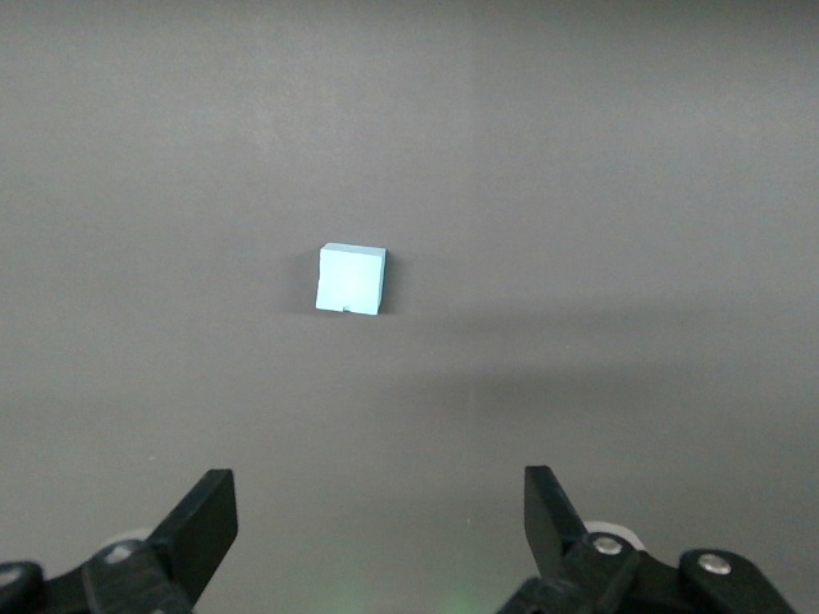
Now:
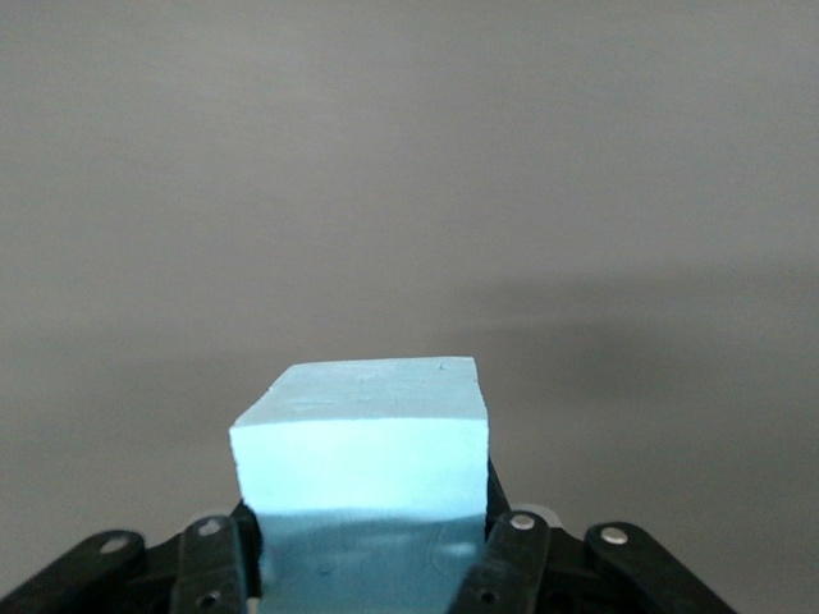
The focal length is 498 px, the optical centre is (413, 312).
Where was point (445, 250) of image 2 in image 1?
[612, 277]
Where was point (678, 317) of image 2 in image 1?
[770, 334]
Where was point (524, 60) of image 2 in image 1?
[683, 147]
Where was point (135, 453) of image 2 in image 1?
[345, 425]
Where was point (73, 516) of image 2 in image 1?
[282, 477]
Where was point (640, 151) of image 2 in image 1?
[755, 215]
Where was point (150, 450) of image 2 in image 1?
[358, 423]
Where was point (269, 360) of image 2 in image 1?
[468, 353]
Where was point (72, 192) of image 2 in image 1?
[336, 217]
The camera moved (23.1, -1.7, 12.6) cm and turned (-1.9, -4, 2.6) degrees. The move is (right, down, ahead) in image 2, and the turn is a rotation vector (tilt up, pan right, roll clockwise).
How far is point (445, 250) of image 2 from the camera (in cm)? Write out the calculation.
Match in image 1: (612, 277)
Lens distortion: small
With the camera's turn undone = (612, 277) rotated by (1.9, 4, -2.6) degrees = (652, 249)
Disparity in x = 652 − 445 = 207 px
Pixels from centre = 652 − 413 = 239 px
Depth = (focal length × move right − pixels from centre × move ahead) / disparity = (498 × 23.1 − 239 × 12.6) / 207 = (11503.8 − 3011.4) / 207 = 8492.4 / 207 = 41.0 cm
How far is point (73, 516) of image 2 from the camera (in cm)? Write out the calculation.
Match in image 1: (282, 477)
Lens distortion: small
With the camera's turn undone = (282, 477) rotated by (1.9, 4, -2.6) degrees = (327, 461)
Disparity in x = 327 − 73 = 254 px
Pixels from centre = 327 − 413 = -86 px
Depth = (focal length × move right − pixels from centre × move ahead) / disparity = (498 × 23.1 − (-86) × 12.6) / 254 = (11503.8 − (-1083.6)) / 254 = 12587.4 / 254 = 49.6 cm
